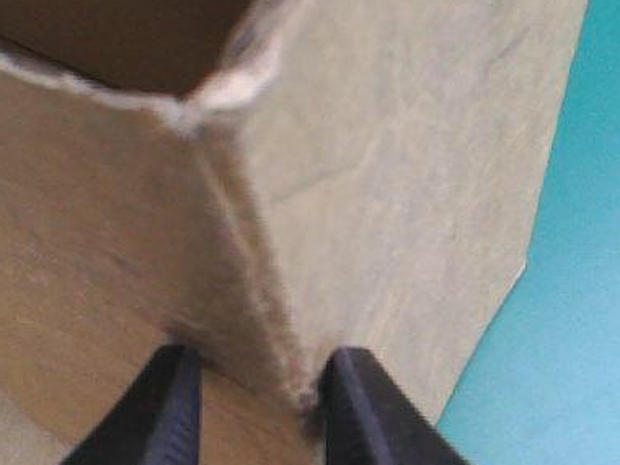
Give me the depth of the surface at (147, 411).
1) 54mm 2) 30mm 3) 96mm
3
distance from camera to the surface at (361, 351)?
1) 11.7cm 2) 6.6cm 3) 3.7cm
1
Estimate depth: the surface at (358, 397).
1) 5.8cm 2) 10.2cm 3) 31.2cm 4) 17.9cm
2
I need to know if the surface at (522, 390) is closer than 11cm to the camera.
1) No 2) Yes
1
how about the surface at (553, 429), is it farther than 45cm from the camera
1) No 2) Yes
1
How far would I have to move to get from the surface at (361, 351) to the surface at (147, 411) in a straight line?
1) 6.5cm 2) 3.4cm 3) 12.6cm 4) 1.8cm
2
